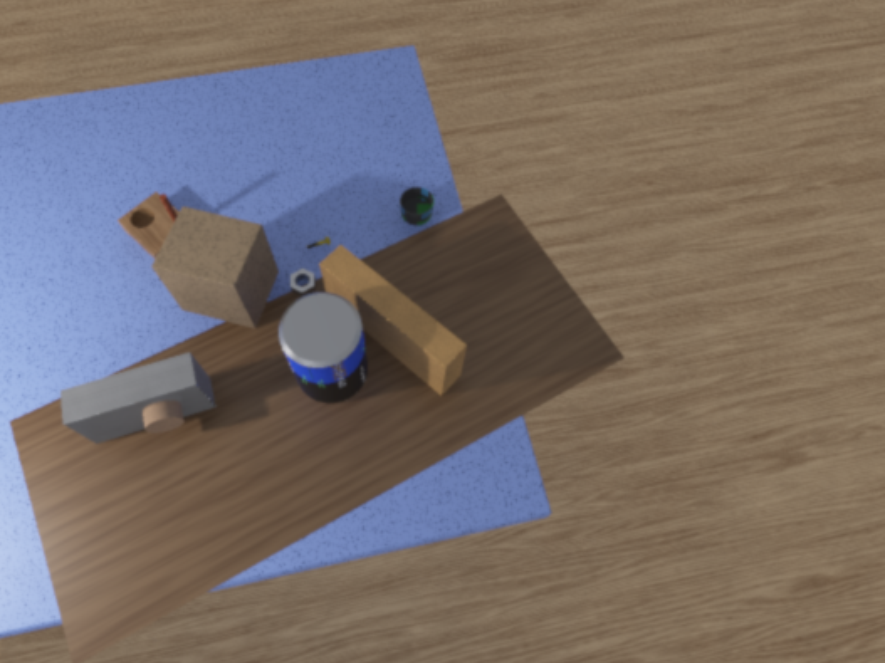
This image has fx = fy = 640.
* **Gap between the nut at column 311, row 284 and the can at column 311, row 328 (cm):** 6
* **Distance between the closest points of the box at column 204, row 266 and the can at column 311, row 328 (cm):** 6
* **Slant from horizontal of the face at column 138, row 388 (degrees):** 0
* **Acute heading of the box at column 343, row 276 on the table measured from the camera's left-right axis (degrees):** 41
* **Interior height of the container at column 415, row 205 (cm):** 2
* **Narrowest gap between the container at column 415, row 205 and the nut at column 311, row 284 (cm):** 13
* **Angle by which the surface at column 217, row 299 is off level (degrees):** 90
